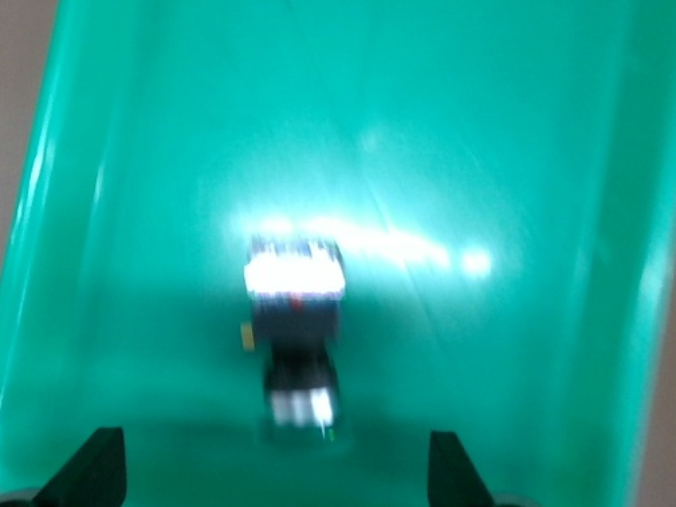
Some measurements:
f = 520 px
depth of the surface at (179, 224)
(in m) 0.223 m.
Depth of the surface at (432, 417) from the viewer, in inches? 8.7 in.
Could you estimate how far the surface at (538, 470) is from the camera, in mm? 219 mm.
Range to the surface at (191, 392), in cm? 22.1 cm.
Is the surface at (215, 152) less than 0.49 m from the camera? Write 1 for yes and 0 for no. 1
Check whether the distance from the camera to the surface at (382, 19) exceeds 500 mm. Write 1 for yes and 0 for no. 0
